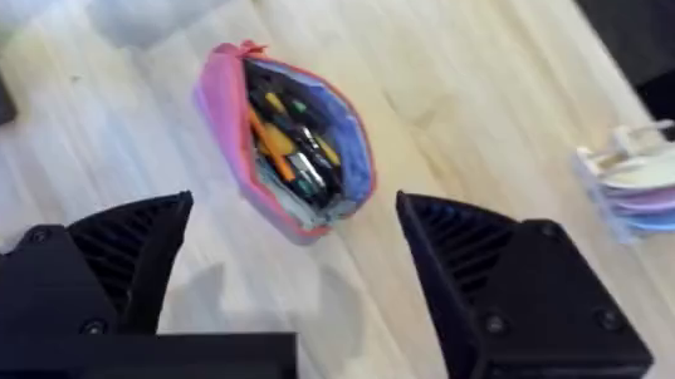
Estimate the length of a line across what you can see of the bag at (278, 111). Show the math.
Physical size ~ 20.0 cm
Endpoints: (243, 44), (335, 220)
Size in pixels = sqrt((335 - 243)**2 + (220 - 44)**2) = 199 px
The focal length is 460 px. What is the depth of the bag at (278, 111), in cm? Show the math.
Distance from the camera = focal length * physical size / size in pixels = 460 * 20.0 / 199 = 46.2 cm
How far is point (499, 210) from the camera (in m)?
0.54
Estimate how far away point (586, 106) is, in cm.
59.4
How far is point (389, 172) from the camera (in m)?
0.53
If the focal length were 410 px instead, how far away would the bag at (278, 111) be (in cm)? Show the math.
Distance from the camera = focal length * physical size / size in pixels = 410 * 20.0 / 199 = 41.2 cm
